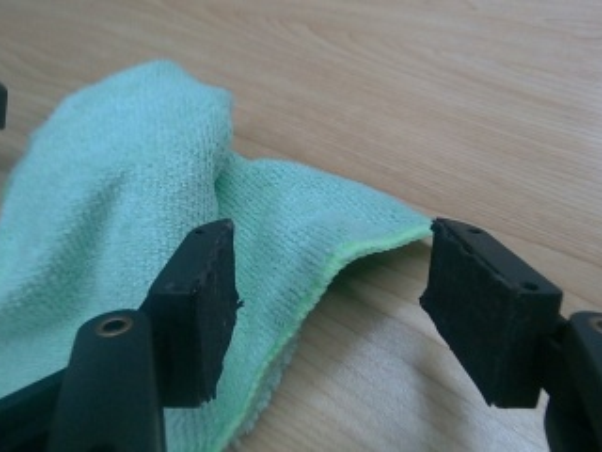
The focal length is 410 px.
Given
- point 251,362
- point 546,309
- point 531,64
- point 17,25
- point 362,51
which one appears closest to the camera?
point 546,309

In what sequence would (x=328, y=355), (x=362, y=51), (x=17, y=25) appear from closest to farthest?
1. (x=328, y=355)
2. (x=362, y=51)
3. (x=17, y=25)

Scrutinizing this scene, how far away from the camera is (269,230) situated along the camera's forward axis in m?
0.137

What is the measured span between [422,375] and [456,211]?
6.3 centimetres

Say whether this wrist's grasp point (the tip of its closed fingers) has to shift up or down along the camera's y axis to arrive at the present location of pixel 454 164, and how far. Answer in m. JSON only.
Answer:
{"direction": "up", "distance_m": 0.031}

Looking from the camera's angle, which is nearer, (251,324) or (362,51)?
(251,324)

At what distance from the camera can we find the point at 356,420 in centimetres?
11.4

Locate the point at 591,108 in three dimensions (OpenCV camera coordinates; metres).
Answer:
(0.124, -0.050, 0.174)

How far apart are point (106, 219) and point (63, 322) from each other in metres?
0.035

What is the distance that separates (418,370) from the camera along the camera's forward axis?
0.119 metres

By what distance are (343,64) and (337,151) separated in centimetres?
7.0

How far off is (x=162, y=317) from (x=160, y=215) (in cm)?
6.0

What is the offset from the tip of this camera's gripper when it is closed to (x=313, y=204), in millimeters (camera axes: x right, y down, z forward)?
(-4, -14, 30)

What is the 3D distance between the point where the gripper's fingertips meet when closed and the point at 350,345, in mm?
35

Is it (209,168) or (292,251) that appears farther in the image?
(209,168)

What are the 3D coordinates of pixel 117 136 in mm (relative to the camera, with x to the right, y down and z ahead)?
(-68, -33, 150)

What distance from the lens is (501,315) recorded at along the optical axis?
0.237 ft

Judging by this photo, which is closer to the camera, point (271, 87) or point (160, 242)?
point (160, 242)

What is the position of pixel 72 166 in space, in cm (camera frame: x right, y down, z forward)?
(-8.2, -2.1, 14.5)

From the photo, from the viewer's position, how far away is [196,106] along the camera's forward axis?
0.160 metres

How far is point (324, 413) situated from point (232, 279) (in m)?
0.051

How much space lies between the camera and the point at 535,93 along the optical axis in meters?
0.185

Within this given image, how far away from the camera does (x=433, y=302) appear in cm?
9.7

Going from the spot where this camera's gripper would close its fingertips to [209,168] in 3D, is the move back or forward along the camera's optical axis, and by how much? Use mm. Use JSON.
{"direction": "forward", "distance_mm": 31}

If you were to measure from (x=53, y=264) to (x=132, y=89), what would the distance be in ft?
0.275

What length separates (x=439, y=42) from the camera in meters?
0.223

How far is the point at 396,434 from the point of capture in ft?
0.360
